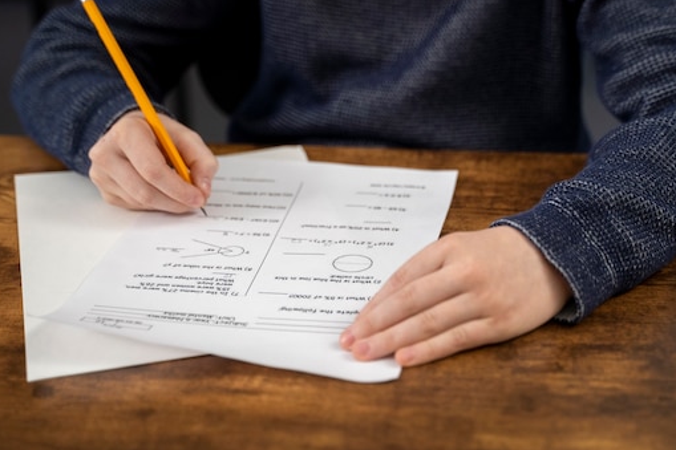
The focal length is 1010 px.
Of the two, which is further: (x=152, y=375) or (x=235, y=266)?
(x=235, y=266)

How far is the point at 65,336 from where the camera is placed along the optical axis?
724mm

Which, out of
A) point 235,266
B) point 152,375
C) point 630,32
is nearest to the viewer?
point 152,375

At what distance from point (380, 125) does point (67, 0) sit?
2913 mm

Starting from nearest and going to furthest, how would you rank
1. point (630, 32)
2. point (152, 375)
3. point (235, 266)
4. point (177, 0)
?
1. point (152, 375)
2. point (235, 266)
3. point (630, 32)
4. point (177, 0)

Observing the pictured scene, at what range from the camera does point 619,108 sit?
1.00 meters

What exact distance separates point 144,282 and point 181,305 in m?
0.05

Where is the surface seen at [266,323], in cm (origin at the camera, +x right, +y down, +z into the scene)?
(-5, 7, 72)

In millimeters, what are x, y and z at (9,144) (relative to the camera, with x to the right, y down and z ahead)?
(-353, -87, 1100)

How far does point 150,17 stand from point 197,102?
2006 mm

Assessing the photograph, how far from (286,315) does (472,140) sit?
520 millimetres

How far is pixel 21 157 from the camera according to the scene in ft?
3.50

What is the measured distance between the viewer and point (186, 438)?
2.01 ft

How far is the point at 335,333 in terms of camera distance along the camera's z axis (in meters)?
0.71

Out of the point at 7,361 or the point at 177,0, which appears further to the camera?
the point at 177,0

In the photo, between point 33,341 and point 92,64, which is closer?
point 33,341

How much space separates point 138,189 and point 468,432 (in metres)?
0.41

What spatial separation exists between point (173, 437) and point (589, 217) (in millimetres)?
352

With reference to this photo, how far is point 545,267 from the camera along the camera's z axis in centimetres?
73

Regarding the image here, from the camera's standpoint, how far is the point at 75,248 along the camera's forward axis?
0.86 metres

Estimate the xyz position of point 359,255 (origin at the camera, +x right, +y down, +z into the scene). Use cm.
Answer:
(2, 2, 82)

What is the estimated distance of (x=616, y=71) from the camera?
39.7 inches

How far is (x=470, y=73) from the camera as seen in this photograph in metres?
1.16
